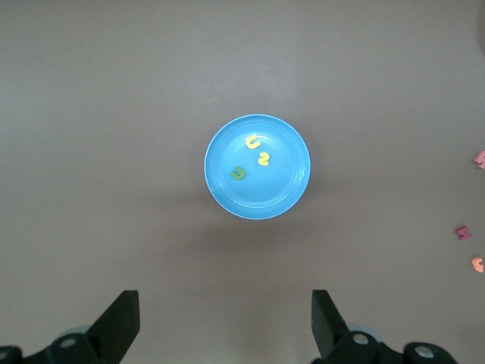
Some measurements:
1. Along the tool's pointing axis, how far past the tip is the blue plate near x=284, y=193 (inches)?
16.0 inches
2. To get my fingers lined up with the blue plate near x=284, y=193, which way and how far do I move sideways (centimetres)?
8.6 centimetres right
